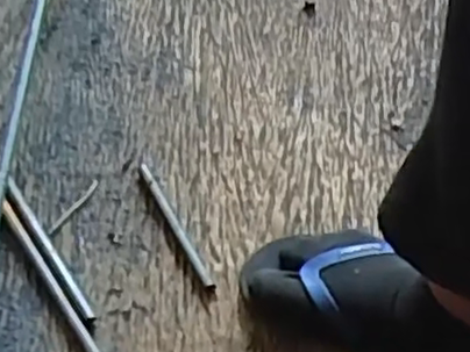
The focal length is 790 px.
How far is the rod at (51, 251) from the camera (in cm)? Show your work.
Opposite edges: (7, 184), (93, 324)
Physical size ≈ 15.9 cm
Size in pixels = √((93 - 7)² + (324 - 184)²) = 164 px
Depth = focal length × physical size / size in pixels = 790 × 15.9 / 164 = 76.6 cm
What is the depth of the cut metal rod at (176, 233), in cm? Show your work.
Opposite edges: (140, 164), (212, 292)
Physical size ≈ 14.5 cm
Size in pixels = √((212 - 140)² + (292 - 164)²) = 147 px
Depth = focal length × physical size / size in pixels = 790 × 14.5 / 147 = 77.9 cm
